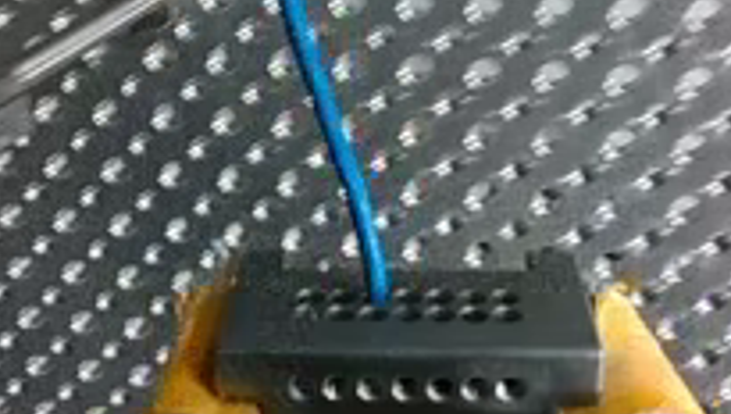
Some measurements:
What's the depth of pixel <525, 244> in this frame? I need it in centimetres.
I'd say 33.2 cm.
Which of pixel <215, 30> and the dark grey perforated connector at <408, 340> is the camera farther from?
Pixel <215, 30> is farther.
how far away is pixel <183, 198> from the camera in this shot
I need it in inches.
Its depth is about 13.8 in.
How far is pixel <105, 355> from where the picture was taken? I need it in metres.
Close to 0.387 m.
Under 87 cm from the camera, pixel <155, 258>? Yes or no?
yes
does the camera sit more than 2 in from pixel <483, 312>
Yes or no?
yes
